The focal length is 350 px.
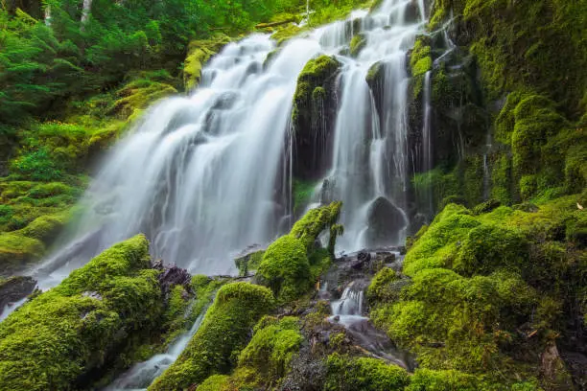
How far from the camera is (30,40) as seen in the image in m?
15.4

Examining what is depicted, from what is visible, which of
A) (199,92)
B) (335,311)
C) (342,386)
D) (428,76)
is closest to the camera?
(342,386)

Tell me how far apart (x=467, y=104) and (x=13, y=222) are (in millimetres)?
12901

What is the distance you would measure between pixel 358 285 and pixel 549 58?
22.6 ft

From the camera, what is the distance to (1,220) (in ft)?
32.5

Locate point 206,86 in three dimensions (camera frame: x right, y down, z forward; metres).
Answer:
(-4.33, -5.43, 17.44)

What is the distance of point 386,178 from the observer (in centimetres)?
998

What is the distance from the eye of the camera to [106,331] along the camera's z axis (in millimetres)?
4336

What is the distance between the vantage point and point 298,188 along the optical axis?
11258 millimetres

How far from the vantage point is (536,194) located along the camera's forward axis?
6.68 m

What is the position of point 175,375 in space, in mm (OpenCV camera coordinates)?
(-1254, 1904, 3699)

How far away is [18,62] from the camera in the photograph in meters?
14.7

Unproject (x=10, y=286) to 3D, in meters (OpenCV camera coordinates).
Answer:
(-5.36, 1.71, 6.60)

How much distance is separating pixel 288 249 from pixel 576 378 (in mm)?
3768

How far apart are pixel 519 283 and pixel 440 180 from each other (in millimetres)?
6066

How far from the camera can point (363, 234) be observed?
9133 millimetres

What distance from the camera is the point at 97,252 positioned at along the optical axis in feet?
34.2

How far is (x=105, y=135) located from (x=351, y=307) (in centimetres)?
1333

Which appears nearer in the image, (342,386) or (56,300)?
(342,386)

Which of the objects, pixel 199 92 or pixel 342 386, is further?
pixel 199 92

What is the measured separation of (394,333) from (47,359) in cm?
365

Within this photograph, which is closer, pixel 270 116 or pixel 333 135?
pixel 333 135

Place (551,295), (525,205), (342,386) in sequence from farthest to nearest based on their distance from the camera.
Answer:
1. (525,205)
2. (551,295)
3. (342,386)
